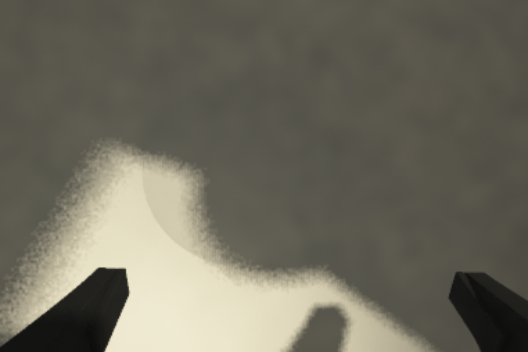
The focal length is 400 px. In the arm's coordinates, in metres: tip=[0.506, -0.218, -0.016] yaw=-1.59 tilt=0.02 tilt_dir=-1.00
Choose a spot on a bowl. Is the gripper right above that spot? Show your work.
Bowl: at (244, 168)
Where the gripper would land: (277, 204)
Offset right in the picture ≈ -0.012 m
Offset up in the picture ≈ 0.015 m
Picture right, in the arm's axes = (cos(yaw), sin(yaw)) = (cos(-1.59), sin(-1.59)) = (-0.019, -1.000)
Picture up, in the arm's axes = (-sin(yaw), cos(yaw)) = (1.000, -0.019)
Move = offset right · picture right + offset up · picture up = -0.012 · (-0.019, -1.000) + 0.015 · (1.000, -0.019) = (0.015, 0.012) m
Target = tip + move = (0.506, -0.218) + (0.015, 0.012) = (0.521, -0.206) m
Length of the move = √(0.015² + 0.012²) = 0.019 m
Lined up (within 0.02 m)? 0.019 < 0.02, so yes
